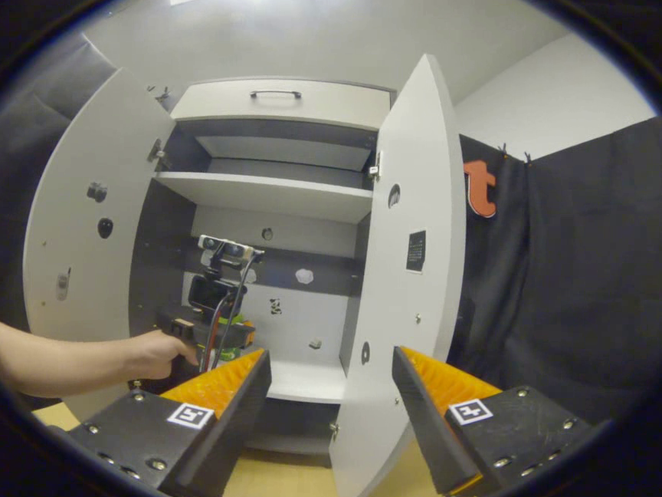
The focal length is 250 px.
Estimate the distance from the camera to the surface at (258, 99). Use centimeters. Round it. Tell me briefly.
Somewhere near 43 centimetres.
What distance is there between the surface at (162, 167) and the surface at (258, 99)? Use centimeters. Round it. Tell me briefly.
About 27 centimetres.
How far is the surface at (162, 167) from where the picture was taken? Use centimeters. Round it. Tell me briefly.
About 42 centimetres from the camera.
